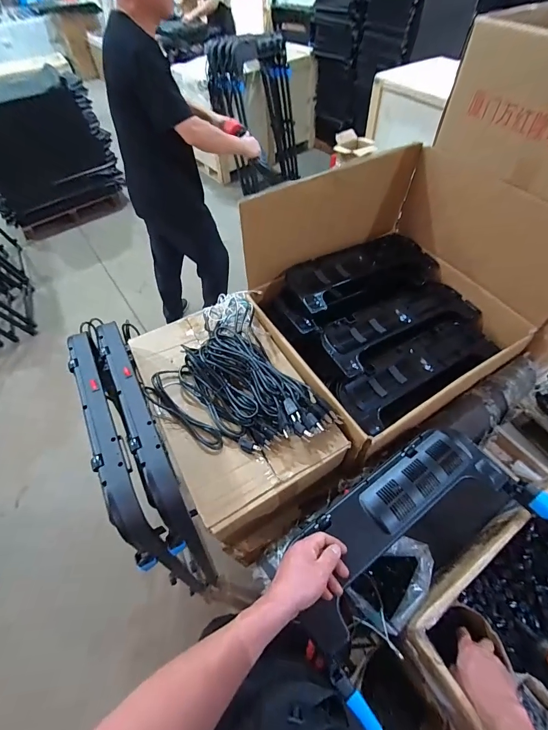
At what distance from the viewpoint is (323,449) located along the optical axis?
27.11 inches

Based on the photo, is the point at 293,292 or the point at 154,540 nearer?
the point at 154,540

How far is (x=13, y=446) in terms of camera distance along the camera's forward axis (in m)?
1.641

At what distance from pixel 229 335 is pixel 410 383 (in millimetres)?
483

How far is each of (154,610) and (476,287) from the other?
5.209 ft

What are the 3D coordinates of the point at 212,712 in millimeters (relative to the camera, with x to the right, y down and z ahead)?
(-74, 418, 391)

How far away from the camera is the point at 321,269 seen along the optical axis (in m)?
0.923

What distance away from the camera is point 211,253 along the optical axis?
5.781 ft

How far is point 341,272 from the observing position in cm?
92.8

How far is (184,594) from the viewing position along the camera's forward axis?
4.053 feet

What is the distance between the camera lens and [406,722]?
622 millimetres

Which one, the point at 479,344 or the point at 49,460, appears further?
the point at 49,460

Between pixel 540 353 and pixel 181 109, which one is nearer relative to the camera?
pixel 540 353

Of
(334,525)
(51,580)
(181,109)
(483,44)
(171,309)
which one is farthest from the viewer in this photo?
(171,309)

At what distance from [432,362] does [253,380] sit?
0.489 metres

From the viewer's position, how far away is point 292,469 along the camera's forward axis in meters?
0.670

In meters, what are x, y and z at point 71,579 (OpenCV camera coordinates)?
(-0.953, 1.009, 1.525)

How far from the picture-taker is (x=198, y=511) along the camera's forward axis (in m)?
0.624

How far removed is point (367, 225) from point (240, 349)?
592 millimetres

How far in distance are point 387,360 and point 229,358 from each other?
1.390 feet

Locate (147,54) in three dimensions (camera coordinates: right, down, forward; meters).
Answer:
(-0.451, -1.106, 1.155)

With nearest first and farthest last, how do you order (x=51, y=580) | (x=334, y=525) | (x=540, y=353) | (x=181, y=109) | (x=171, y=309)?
(x=334, y=525) < (x=540, y=353) < (x=181, y=109) < (x=51, y=580) < (x=171, y=309)

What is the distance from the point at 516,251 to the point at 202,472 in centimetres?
93.8
